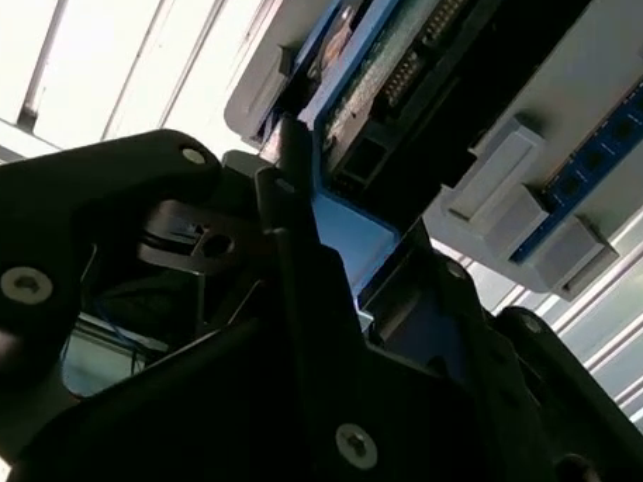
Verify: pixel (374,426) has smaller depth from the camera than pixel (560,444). Yes
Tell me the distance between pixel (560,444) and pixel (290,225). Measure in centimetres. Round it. ~6 cm
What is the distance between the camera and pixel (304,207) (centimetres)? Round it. That's 11 cm.
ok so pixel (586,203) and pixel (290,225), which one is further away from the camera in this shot Pixel (586,203), I'd say.
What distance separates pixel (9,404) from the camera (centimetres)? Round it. It's 7 cm away.
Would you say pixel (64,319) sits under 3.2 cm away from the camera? No
